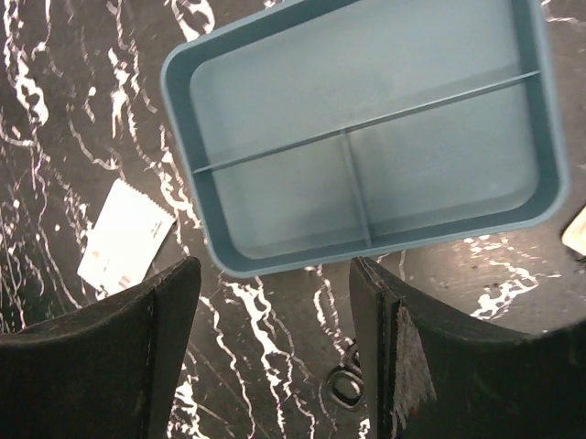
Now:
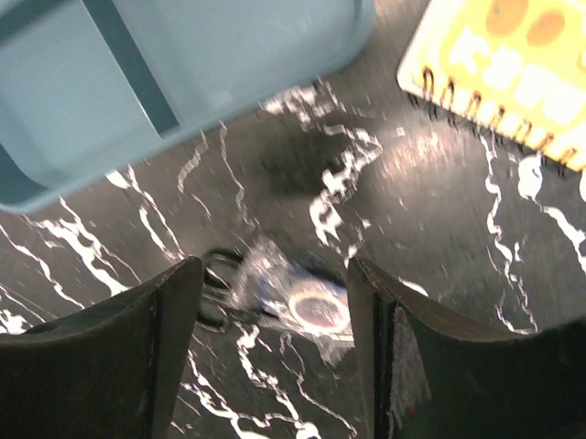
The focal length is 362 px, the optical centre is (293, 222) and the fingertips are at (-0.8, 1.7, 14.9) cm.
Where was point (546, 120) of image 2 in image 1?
out of view
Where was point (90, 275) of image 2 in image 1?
[251, 333]
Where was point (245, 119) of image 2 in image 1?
[428, 246]
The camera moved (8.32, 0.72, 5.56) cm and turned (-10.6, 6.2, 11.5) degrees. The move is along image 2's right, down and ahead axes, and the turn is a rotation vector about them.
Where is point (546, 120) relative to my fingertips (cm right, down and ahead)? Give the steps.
Same point in image 1: out of view, so can't triangulate
Depth ≈ 15.7 cm
Right of the camera = (x - centre x) × depth / focal length = (546 - 293) × 15.7 / 362 = 11.0 cm
Down from the camera = (y - centre y) × depth / focal length = (120 - 222) × 15.7 / 362 = -4.4 cm
Offset = (right, down, depth) - fingertips = (11.0, -4.4, 15.7) - (-0.8, 1.7, 14.9) = (11.8, -6.1, 0.8) cm
Between the fingers? no
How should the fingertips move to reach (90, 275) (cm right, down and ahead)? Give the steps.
Same point in image 1: (251, 333)
Lens distortion: small
With the camera's turn undone = (251, 333) rotated by (10.6, -6.2, -11.5) degrees = (229, 274)
Parallax in x = 229 - 90 = 139 px
Pixels from centre = 229 - 293 = -64 px
Depth = (focal length × move right - pixels from centre × move ahead) / parallax = (362 × 8.32 - (-64) × 5.56) / 139 = (3011.84 - (-355.84)) / 139 = 3367.68 / 139 = 24.2 cm
Right of the camera ≈ -13.8 cm
Down from the camera ≈ 3.6 cm
Offset = (right, down, depth) - fingertips = (-13.8, 3.6, 24.2) - (-0.8, 1.7, 14.9) = (-13.0, 1.9, 9.3) cm
Between the fingers? no
